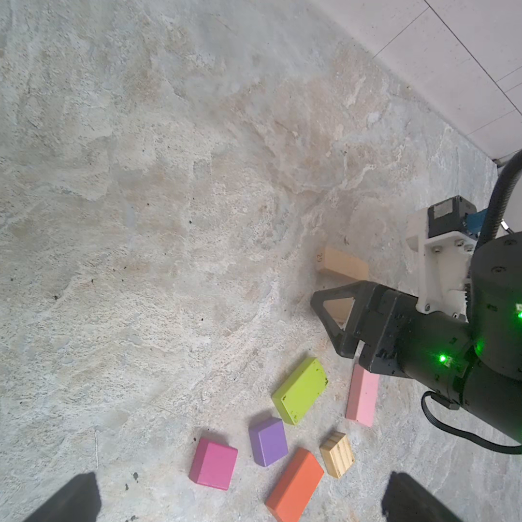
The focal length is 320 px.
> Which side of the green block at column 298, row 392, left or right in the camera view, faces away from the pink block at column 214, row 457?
right
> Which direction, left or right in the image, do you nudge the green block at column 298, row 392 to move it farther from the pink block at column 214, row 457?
right
